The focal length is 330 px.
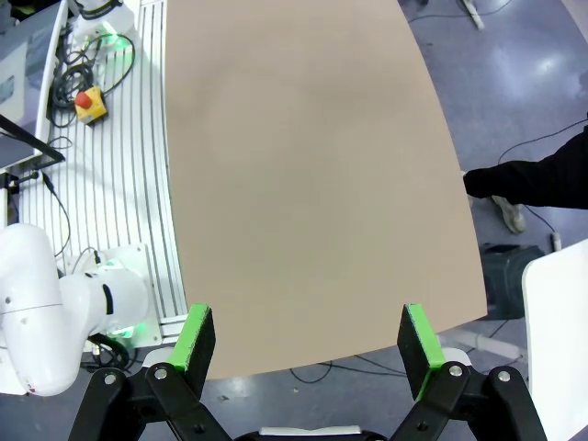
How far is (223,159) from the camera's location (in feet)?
2.066

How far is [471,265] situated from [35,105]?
47.50 inches

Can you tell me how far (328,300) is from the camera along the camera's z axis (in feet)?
1.992

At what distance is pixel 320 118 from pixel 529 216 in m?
1.639

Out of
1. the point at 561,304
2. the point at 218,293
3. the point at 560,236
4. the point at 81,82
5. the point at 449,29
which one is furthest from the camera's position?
the point at 449,29

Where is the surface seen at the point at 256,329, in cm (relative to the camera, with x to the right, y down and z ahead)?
(-7.3, 18.4, 59.3)

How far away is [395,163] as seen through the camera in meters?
0.650

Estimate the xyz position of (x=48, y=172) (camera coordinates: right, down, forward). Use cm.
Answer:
(-69.7, -16.1, 74.2)

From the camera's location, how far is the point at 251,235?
24.18 inches

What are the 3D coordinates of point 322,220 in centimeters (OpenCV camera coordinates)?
(4.8, -1.8, 62.5)

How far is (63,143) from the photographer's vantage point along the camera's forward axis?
0.754 metres

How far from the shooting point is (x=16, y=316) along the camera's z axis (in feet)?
1.009

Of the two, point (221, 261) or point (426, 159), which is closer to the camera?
point (221, 261)

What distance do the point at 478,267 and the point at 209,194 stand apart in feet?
1.880

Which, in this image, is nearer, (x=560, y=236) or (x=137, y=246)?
(x=137, y=246)

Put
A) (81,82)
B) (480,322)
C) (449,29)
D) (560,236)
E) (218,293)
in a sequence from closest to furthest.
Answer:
(218,293) < (81,82) < (480,322) < (560,236) < (449,29)

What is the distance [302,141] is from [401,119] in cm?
22.1

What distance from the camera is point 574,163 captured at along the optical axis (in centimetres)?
77.3

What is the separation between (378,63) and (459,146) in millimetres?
1180

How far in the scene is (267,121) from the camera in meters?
0.644

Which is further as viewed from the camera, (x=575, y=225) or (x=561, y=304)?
(x=575, y=225)

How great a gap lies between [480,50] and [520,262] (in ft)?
4.878

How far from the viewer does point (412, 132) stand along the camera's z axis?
66.2 centimetres
